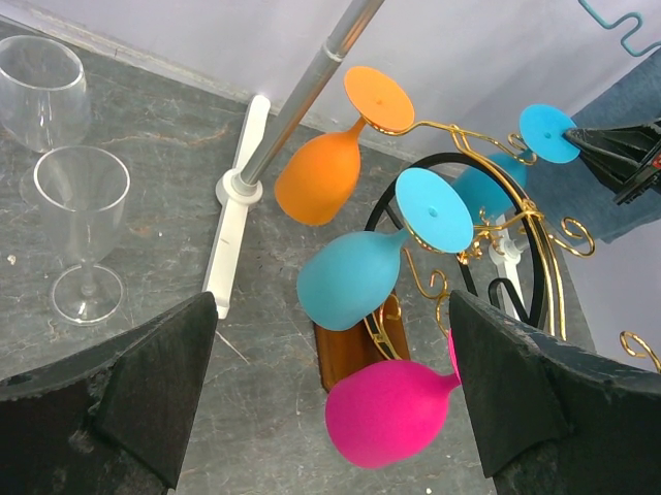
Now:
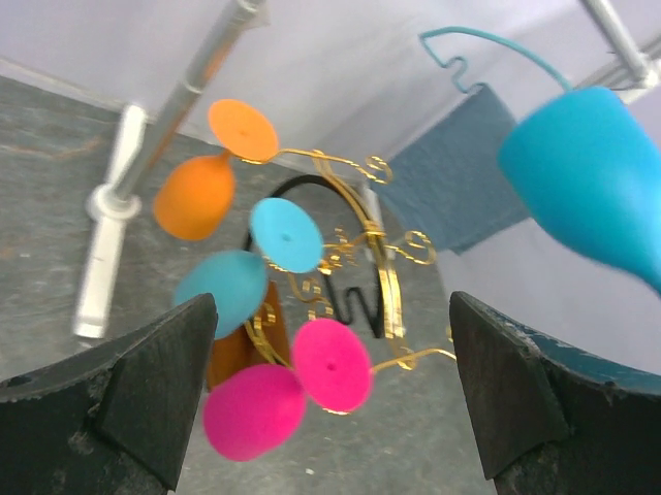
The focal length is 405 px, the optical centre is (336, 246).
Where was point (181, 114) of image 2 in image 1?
[317, 86]
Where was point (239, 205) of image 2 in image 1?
[356, 196]
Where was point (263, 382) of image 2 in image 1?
[400, 378]
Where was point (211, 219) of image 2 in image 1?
[337, 201]
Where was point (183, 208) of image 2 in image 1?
[310, 188]
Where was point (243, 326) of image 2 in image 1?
[363, 319]
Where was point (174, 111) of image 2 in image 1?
[307, 83]
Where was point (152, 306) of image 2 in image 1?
[271, 293]
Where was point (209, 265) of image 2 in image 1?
[339, 245]
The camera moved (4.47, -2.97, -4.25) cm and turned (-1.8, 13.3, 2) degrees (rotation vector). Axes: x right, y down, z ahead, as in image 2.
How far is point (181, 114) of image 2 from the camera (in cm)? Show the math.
Match in image 1: (317, 86)
Lens distortion: small
Without the rotation = (317, 86) rotated by (1.8, -13.3, -2) degrees = (213, 67)
Parallax in y = 67 − 114 = -47 px
Pixels from centre = 67 − 246 = -179 px
Depth = (focal length × move down − pixels from centre × move ahead) / parallax = (405 × (-2.97) − (-179) × (-4.25)) / (-47) = (-1202.85 − 760.75) / (-47) = -1963.6 / (-47) = 41.8 cm
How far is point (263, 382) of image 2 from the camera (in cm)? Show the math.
Match in image 1: (400, 378)
Lens distortion: small
Without the rotation = (400, 378) rotated by (1.8, -13.3, -2) degrees = (310, 362)
Parallax in x = 310 − 263 = 47 px
Pixels from centre = 310 − 336 = -26 px
Depth = (focal length × move right − pixels from centre × move ahead) / parallax = (405 × 4.47 − (-26) × (-4.25)) / 47 = (1810.35 − 110.5) / 47 = 1699.85 / 47 = 36.2 cm
